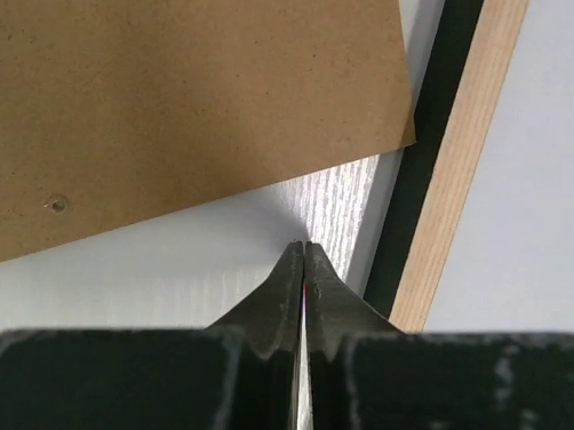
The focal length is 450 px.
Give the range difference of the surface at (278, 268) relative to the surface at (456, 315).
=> -50 millimetres, approximately.
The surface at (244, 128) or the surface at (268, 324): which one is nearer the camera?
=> The closer one is the surface at (268, 324).
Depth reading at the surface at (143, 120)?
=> Depth: 122 millimetres.
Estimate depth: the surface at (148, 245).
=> Somewhere near 137 millimetres.
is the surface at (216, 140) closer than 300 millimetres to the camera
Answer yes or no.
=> yes
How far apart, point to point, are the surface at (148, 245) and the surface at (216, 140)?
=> Best guess: 39 millimetres.
